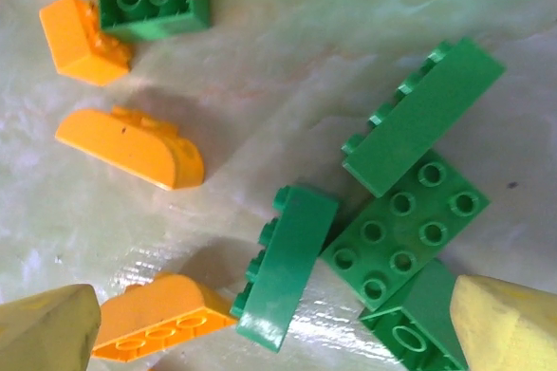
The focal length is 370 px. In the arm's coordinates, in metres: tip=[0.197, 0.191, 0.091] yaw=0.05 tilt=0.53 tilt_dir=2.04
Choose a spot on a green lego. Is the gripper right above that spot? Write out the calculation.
Green lego: at (154, 11)
Where the gripper would land: (304, 253)
Offset right in the picture ≈ -0.069 m
Offset up in the picture ≈ 0.108 m
Picture right, in the arm's axes = (cos(yaw), sin(yaw)) = (cos(0.05), sin(0.05)) = (0.999, 0.050)
Picture up, in the arm's axes = (-sin(yaw), cos(yaw)) = (-0.050, 0.999)
Move = offset right * picture right + offset up * picture up = -0.069 * (0.999, 0.050) + 0.108 * (-0.050, 0.999) = (-0.074, 0.104) m
New position = tip + move = (0.197, 0.191) + (-0.074, 0.104) = (0.123, 0.295) m
Distance to move = sqrt((-0.074)^2 + 0.104^2) = 0.128 m
Lined up (within 0.02 m)? 0.128 >= 0.02, so no
